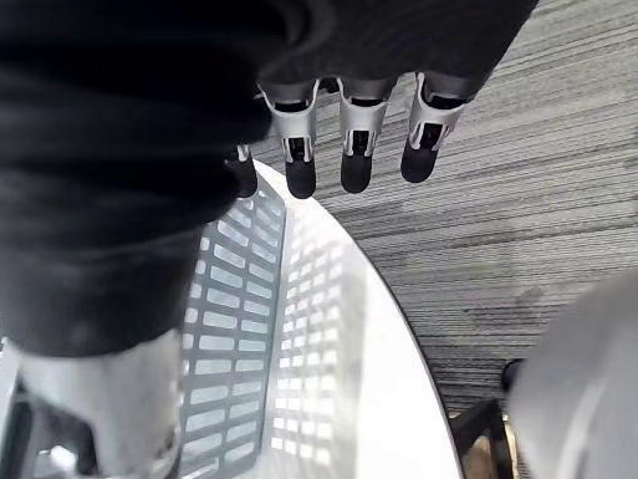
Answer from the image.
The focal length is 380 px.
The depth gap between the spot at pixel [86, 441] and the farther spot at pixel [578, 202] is 597 millimeters.
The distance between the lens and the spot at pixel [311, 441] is 278 millimeters.
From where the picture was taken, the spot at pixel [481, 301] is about 675 millimeters away.
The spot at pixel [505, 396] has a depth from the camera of 615 millimeters.
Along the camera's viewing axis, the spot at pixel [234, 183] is 63 millimeters out.
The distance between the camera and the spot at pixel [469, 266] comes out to 702 millimeters.
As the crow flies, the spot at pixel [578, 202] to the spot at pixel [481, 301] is 225 millimeters.
